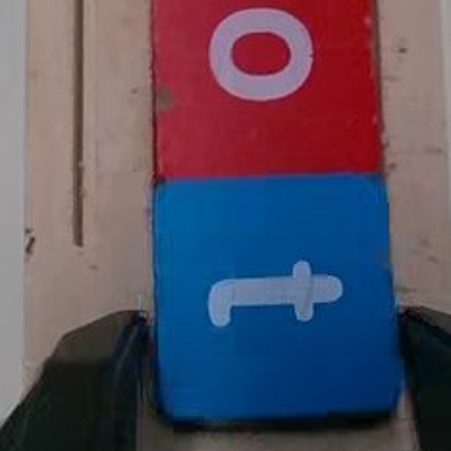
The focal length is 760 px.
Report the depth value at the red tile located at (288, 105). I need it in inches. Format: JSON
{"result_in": 4.0}
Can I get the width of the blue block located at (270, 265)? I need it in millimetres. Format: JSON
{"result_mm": 31}
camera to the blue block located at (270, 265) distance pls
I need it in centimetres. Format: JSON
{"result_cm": 10.1}
